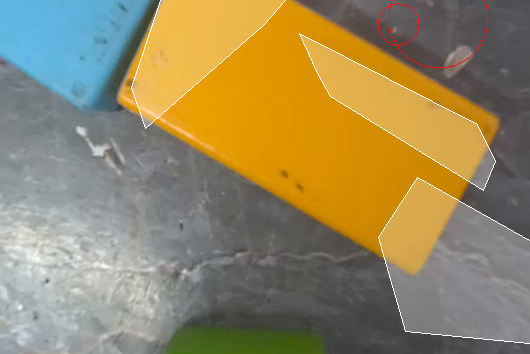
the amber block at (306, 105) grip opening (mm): 29
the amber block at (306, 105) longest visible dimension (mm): 60
